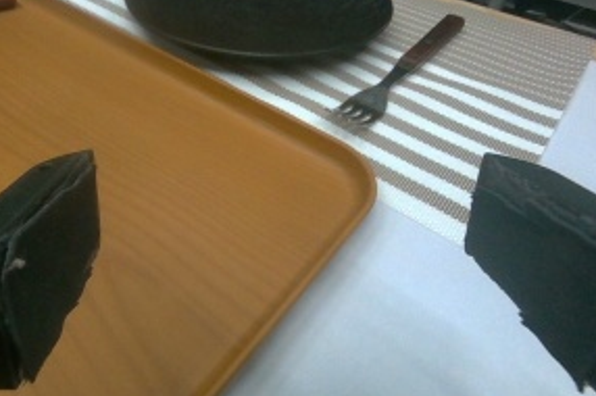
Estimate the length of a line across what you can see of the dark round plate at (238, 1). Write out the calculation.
True size ≈ 20.3 cm
Edges: (128, 2), (390, 2)
Size in pixels = 390 - 128 = 262 px
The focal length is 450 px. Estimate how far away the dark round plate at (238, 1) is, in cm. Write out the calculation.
Depth = focal length * true size / size in pixels = 450 * 20.3 / 262 = 34.9 cm
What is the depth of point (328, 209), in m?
0.218
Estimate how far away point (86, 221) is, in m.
0.084
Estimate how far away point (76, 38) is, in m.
0.327
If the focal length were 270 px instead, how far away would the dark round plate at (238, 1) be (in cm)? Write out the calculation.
Depth = focal length * true size / size in pixels = 270 * 20.3 / 262 = 20.9 cm
